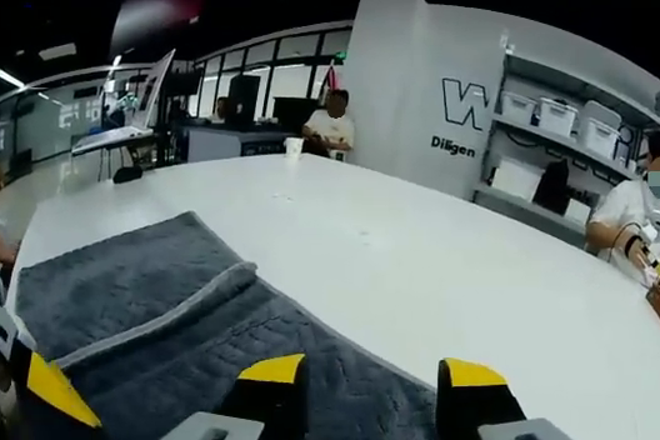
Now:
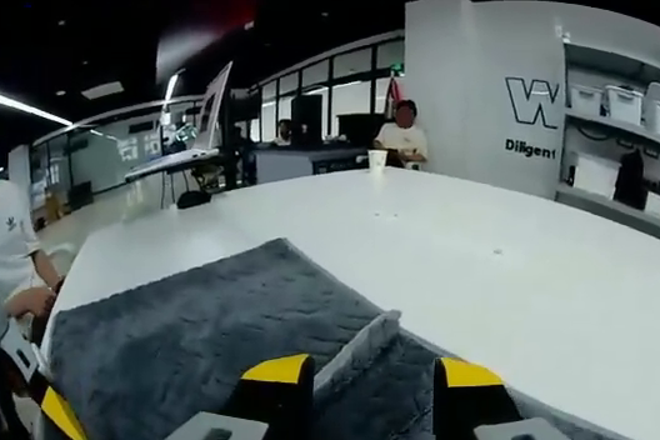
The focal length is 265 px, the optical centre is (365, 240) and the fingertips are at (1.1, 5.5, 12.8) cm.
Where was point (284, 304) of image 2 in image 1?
[185, 257]
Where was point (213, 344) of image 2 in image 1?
[135, 281]
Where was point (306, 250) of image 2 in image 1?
[208, 222]
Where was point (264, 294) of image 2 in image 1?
[173, 251]
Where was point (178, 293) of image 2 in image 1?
[113, 250]
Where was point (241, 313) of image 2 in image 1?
[157, 262]
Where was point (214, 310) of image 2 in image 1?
[138, 260]
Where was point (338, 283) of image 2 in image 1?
[224, 245]
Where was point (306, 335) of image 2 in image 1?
[196, 277]
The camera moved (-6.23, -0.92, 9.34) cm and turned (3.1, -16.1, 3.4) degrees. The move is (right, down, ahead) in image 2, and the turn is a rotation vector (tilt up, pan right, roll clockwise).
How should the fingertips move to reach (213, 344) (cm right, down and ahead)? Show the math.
In image 1: (135, 281)
Lens distortion: large, but it has little effect on this depth
With the camera's turn undone = (135, 281) rotated by (-3.1, 16.1, -3.4) degrees = (243, 297)
Shift in y = 297 − 344 = -47 px
Pixels from centre = 297 − 240 = 57 px
Depth = (focal length × move down − pixels from centre × move ahead) ÷ shift = (265 × (-0.92) − 57 × 9.34) ÷ (-47) = (-243.8 − 532.38) ÷ (-47) = -776.18 ÷ (-47) = 16.5 cm
Right of the camera ≈ -11.5 cm
Down from the camera ≈ 7.8 cm
Offset = (right, down, depth) − fingertips = (-11.5, 7.8, 16.5) − (1.1, 5.5, 12.8) = (-12.6, 2.3, 3.7) cm
Between the fingers? no
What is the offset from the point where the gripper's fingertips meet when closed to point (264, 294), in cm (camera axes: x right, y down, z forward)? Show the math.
In image 1: (173, 251)
Lens distortion: large, but it has little effect on this depth
With the camera's turn undone = (173, 251) rotated by (-3.1, 16.1, -3.4) degrees = (270, 271)
Shift in y = 271 − 294 = -23 px
Pixels from centre = 271 − 240 = 31 px
Depth = (focal length × move down − pixels from centre × move ahead) ÷ shift = (265 × (-0.92) − 31 × 9.34) ÷ (-23) = (-243.8 − 289.54) ÷ (-23) = -533.34 ÷ (-23) = 23.2 cm
Right of the camera ≈ -9.5 cm
Down from the camera ≈ 5.0 cm
Offset = (right, down, depth) − fingertips = (-9.5, 5.0, 23.2) − (1.1, 5.5, 12.8) = (-10.6, -0.5, 10.4) cm
Between the fingers? no
